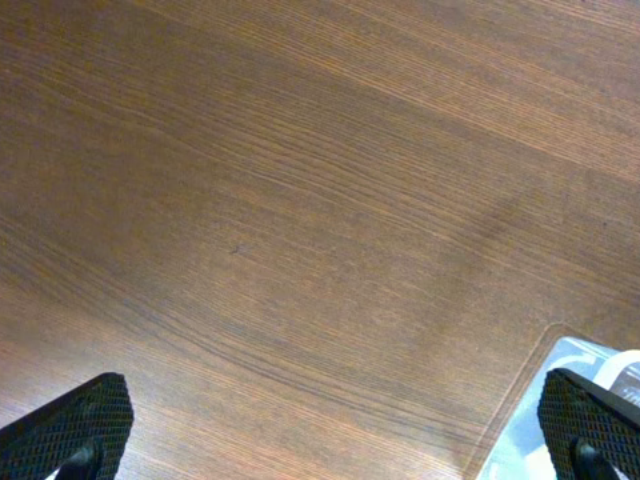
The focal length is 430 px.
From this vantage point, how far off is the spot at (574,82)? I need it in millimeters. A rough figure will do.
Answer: 362 millimetres.
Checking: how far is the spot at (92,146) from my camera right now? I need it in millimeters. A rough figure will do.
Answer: 399 millimetres.
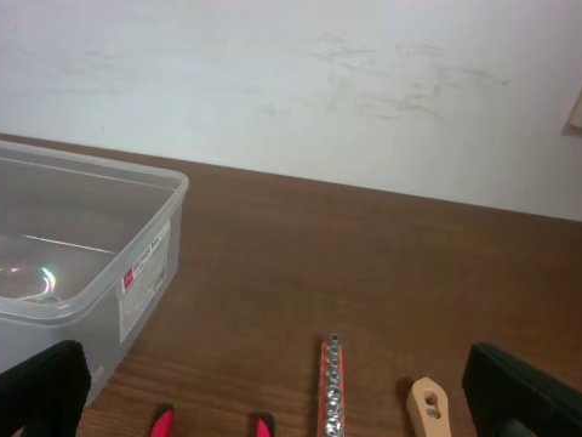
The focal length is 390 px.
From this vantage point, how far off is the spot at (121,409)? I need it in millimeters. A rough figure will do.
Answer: 256 millimetres.
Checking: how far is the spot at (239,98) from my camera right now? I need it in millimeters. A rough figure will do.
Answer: 582 millimetres.
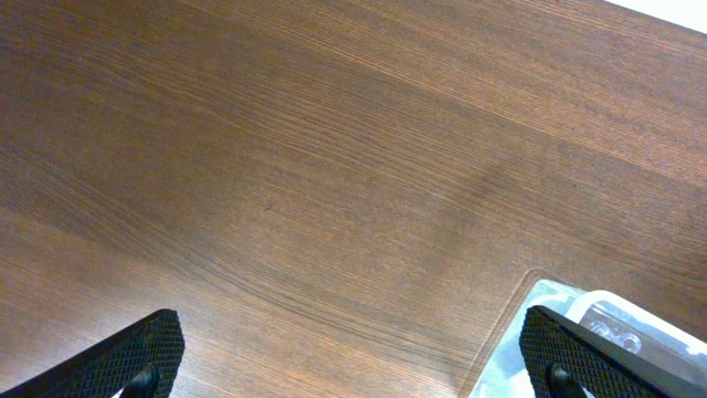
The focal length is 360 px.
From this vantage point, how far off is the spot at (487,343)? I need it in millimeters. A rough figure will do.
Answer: 372 millimetres.
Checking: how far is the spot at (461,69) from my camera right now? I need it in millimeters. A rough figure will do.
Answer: 375 millimetres.
